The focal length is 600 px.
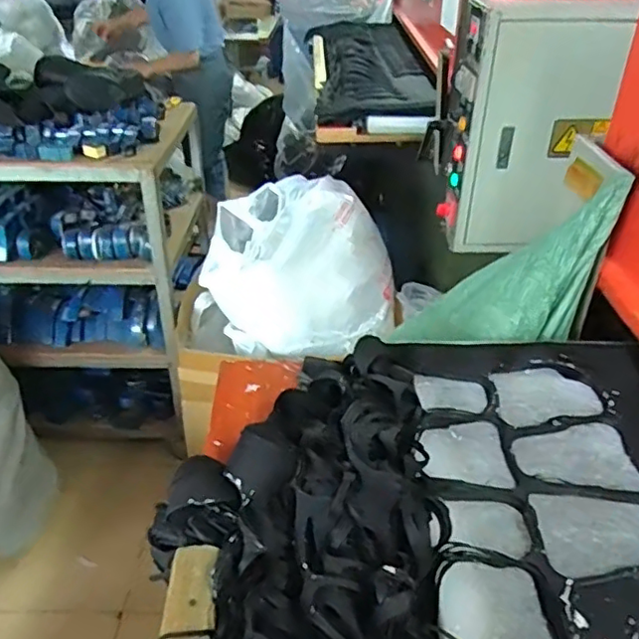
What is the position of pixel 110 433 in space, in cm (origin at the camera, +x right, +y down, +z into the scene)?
(-70.6, 38.6, 203.2)

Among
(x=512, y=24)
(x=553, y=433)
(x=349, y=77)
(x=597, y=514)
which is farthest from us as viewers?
(x=349, y=77)

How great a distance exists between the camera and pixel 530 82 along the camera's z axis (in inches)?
44.78

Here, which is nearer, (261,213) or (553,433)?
(553,433)

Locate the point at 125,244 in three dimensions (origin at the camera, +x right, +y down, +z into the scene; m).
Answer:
(-0.532, -0.205, 1.649)

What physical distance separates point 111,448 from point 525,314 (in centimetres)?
159.6

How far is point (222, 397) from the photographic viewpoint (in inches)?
29.11

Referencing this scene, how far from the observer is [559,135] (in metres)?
1.196

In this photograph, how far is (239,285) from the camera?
1.492 meters

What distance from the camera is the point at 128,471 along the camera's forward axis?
1.886 metres

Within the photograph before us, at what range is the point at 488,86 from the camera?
3.790 ft

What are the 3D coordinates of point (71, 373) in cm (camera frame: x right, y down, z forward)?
(-77.6, 16.8, 187.8)

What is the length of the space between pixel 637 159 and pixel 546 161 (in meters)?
0.498

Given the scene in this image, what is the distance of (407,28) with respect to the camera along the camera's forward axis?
2.573 m

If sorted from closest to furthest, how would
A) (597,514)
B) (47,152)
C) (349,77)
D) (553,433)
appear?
(597,514)
(553,433)
(47,152)
(349,77)

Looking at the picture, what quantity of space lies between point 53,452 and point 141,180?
41.86 inches

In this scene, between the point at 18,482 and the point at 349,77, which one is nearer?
the point at 18,482

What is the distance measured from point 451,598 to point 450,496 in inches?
4.11

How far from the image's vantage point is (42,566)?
1.598 metres

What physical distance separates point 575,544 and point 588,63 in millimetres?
909

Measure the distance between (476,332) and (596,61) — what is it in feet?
2.083

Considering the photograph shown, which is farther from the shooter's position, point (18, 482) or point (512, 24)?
point (18, 482)

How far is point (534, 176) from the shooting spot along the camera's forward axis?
1.255m
